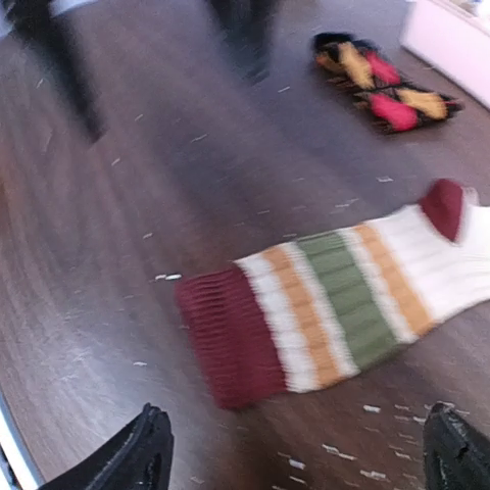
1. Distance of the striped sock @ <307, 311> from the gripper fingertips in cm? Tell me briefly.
Roughly 9.0 cm.
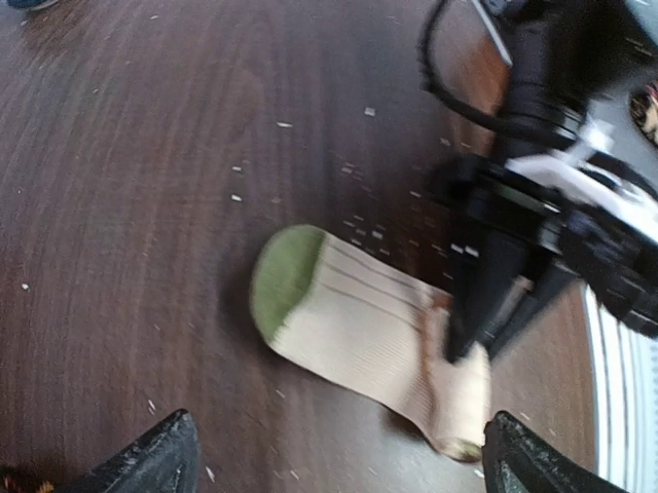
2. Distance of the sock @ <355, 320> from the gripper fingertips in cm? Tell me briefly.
Roughly 10.0 cm.
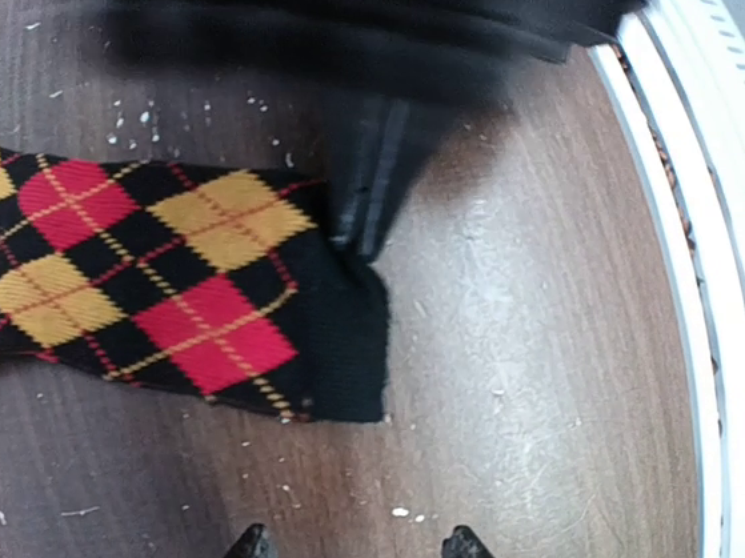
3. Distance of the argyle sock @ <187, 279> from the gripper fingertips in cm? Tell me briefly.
Roughly 9.6 cm.
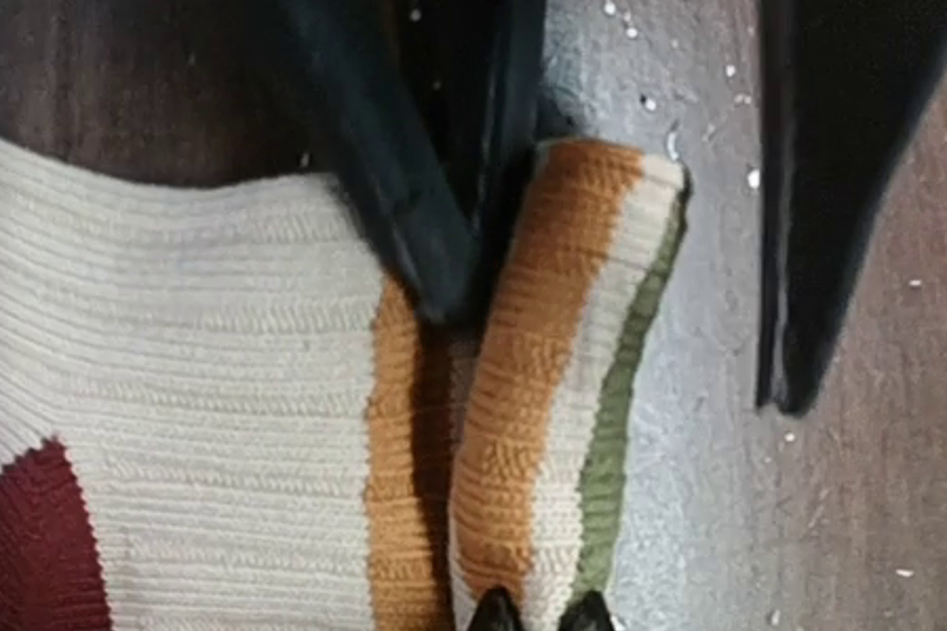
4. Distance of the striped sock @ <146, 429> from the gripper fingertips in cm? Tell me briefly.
Roughly 6.3 cm.
